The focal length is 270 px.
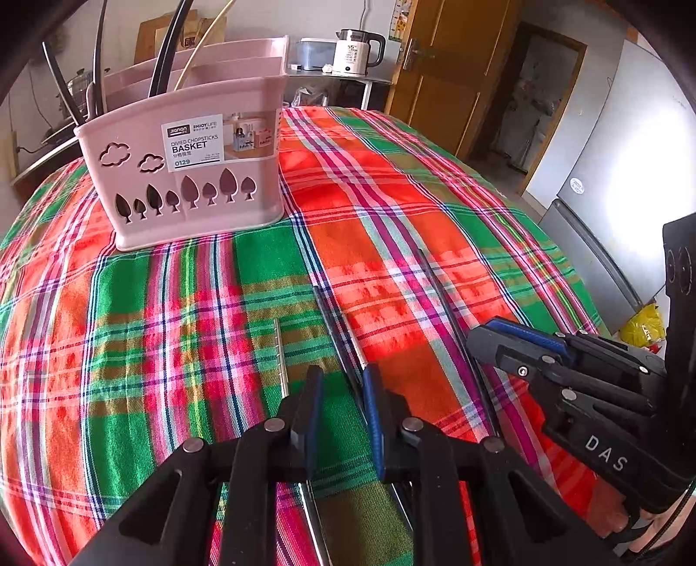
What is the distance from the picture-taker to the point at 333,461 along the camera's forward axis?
107 millimetres

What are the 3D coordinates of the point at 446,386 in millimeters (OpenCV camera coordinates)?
(56, 45, 136)

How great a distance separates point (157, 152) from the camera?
11.5 centimetres

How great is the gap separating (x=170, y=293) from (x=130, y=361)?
0.050 meters

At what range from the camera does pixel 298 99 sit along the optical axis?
3.486ft

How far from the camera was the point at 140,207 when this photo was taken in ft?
0.462

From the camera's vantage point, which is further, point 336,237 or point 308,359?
point 336,237

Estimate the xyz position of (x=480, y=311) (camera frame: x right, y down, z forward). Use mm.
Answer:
(95, 5, 171)

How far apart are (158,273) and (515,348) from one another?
0.218 m

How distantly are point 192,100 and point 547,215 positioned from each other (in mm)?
1040

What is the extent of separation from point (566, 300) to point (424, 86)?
1.351 m

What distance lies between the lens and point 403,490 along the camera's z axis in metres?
0.101

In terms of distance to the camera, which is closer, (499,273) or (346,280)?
(346,280)

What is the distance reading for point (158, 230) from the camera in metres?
0.159

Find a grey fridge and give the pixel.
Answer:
[630, 183]

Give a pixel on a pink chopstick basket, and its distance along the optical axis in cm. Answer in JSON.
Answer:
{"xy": [191, 191], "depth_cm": 14.9}

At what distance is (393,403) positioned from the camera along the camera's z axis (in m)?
0.093

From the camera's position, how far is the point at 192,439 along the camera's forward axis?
67mm

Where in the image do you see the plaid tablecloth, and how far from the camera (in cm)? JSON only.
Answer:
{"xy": [130, 330], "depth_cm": 12.1}

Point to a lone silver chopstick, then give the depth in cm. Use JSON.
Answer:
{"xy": [280, 353], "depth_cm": 13.4}

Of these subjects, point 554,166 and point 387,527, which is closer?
point 387,527
